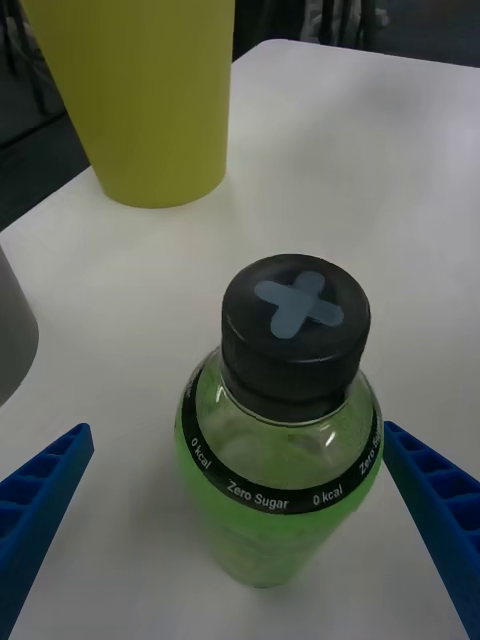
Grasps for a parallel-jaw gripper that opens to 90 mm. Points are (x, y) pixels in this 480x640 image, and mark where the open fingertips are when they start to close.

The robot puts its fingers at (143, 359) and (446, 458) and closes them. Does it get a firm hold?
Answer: Yes

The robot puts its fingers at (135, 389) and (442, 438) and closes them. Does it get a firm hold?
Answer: Yes

